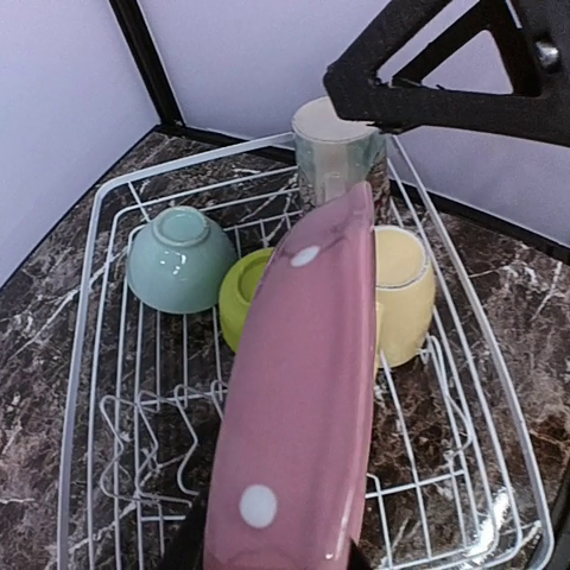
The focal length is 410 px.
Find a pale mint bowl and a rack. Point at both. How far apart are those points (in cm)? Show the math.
Pale mint bowl: pixel (181, 260), depth ≈ 36.8 cm
Rack: pixel (455, 498), depth ≈ 27.5 cm
Offset across the image ≈ 30.5 cm
Depth offset = 36.8 - 27.5 = 9.3 cm
Straight-line distance = sqrt(offset across the image^2 + depth offset^2) = sqrt(30.5^2 + 9.3^2) = 31.9 cm
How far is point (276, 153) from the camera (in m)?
0.551
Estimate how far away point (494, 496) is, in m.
0.265
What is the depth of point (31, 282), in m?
0.519
